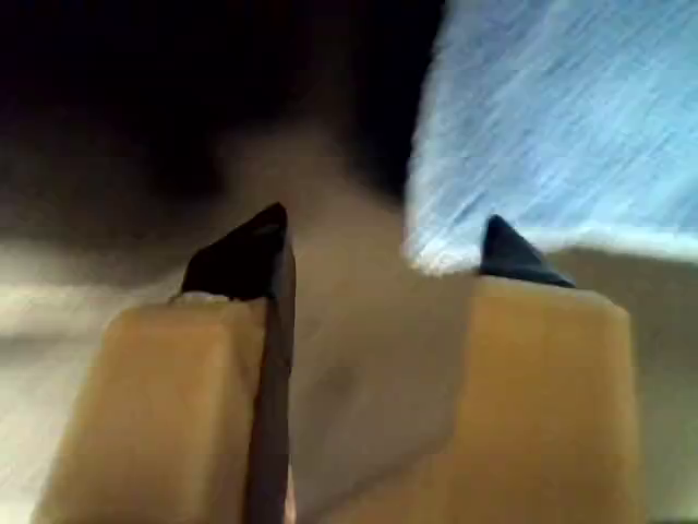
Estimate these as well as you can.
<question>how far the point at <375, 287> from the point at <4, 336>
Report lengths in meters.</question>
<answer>About 0.120 m</answer>
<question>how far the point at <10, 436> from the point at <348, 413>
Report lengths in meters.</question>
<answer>About 0.123 m</answer>
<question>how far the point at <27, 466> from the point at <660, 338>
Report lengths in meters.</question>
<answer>About 0.281 m</answer>
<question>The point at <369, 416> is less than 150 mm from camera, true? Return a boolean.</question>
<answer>False</answer>
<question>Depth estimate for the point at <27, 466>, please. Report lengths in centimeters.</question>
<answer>About 18.7 cm</answer>
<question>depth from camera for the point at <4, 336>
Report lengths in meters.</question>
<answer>About 0.164 m</answer>
